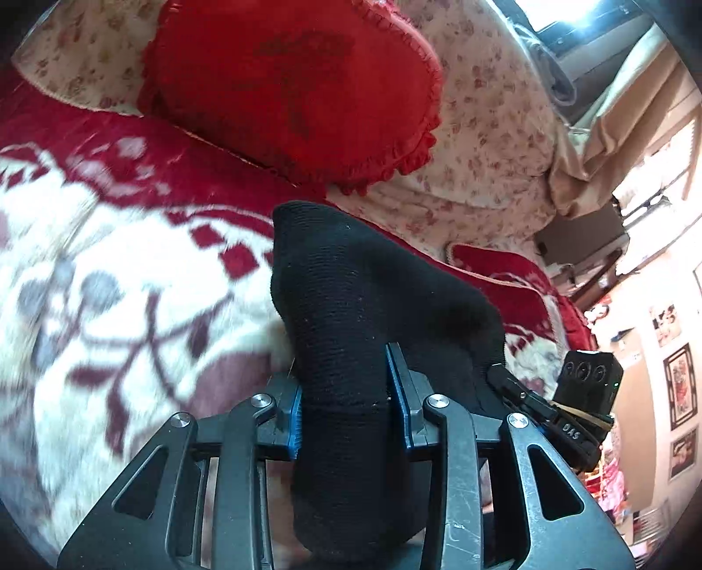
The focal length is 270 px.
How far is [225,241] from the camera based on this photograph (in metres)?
0.181

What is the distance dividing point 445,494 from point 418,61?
0.384 meters

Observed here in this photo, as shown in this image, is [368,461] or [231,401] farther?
[231,401]

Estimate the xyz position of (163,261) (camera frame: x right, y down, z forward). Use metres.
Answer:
(-0.117, -0.017, 0.142)

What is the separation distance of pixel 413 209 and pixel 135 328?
499 mm

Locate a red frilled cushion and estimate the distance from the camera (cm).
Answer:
(290, 83), 21.8 cm

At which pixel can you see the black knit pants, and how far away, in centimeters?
(351,316), 10.1 centimeters

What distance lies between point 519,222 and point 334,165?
661mm

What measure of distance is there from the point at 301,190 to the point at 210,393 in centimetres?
24.2

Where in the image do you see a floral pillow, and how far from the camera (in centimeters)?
(483,145), 51.8 centimeters

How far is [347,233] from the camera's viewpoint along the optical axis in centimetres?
12.7

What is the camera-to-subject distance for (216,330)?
0.484ft

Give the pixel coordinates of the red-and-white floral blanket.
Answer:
(110, 272)

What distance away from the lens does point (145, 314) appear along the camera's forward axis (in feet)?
0.399

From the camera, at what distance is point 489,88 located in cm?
40.1

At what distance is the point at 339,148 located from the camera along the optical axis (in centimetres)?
30.1

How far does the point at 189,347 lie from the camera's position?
132 millimetres

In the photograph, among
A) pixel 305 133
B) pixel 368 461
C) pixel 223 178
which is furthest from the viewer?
pixel 305 133

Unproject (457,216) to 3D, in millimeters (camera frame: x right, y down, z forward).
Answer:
(249, -160, 561)

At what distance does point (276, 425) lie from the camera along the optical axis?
2.89 inches

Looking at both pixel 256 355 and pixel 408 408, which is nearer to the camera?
pixel 408 408
